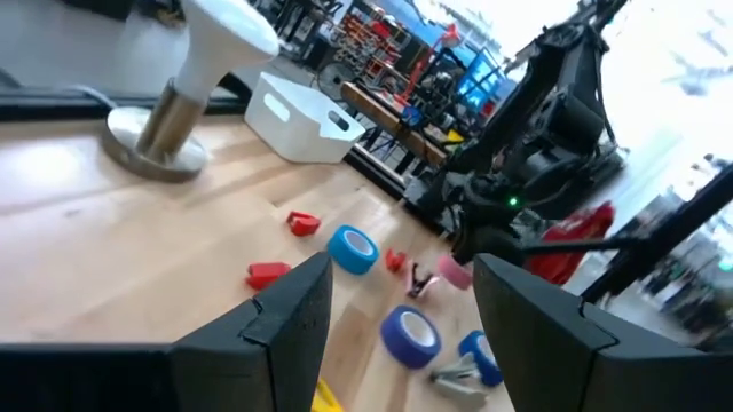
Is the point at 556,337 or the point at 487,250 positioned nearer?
the point at 556,337

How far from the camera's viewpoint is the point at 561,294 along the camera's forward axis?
0.249 feet

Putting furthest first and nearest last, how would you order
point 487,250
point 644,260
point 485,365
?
1. point 644,260
2. point 487,250
3. point 485,365

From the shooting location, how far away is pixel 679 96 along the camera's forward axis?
171.32 inches

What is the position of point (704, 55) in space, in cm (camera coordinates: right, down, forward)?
(380.2, -174.3, 415.6)

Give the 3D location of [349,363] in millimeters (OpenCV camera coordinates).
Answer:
(-17, 137, 330)

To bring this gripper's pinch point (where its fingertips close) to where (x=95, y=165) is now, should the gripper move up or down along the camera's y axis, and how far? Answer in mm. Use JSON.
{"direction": "up", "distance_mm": 60}

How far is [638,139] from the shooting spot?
4.577m

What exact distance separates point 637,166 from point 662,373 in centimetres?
571.9

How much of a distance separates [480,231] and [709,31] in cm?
547.9

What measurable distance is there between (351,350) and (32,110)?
35.9cm

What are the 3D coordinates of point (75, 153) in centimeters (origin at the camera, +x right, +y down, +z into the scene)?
(-26.6, -5.0, 33.3)

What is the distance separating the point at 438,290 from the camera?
1.820 ft

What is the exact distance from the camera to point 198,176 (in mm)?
421

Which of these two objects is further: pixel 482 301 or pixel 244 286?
pixel 244 286

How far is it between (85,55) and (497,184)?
10.021ft

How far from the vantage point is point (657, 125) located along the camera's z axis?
14.676ft

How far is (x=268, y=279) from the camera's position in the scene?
33.7 cm

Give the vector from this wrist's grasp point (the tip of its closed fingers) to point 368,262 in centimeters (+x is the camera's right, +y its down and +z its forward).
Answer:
(-1.1, 4.6, 34.5)

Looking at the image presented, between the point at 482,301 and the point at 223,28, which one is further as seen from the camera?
the point at 223,28

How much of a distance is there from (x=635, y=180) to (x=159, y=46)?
559.5cm

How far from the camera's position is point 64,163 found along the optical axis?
317 mm

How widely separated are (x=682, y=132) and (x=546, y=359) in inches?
228.18

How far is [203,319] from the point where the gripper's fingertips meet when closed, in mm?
224

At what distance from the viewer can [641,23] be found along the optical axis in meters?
4.250

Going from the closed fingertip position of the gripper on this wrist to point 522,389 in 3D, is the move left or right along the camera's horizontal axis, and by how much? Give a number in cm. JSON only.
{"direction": "right", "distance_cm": 2.3}

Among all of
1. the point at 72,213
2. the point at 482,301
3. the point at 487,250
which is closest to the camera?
the point at 482,301
